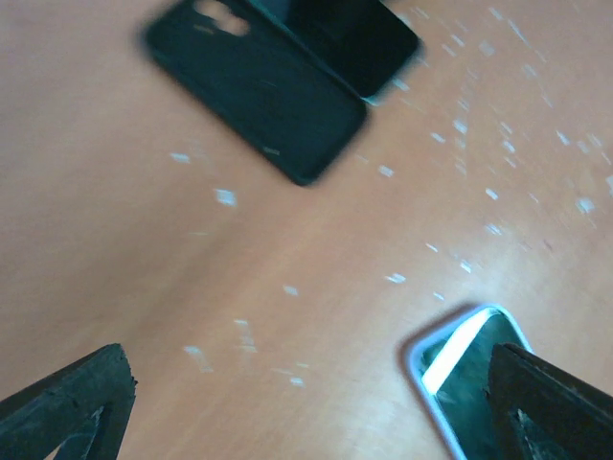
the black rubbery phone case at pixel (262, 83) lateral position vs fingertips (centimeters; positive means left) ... +3.1
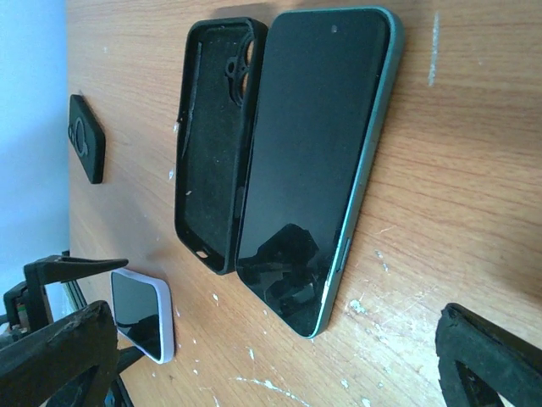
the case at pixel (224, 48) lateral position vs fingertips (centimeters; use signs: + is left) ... +3.1
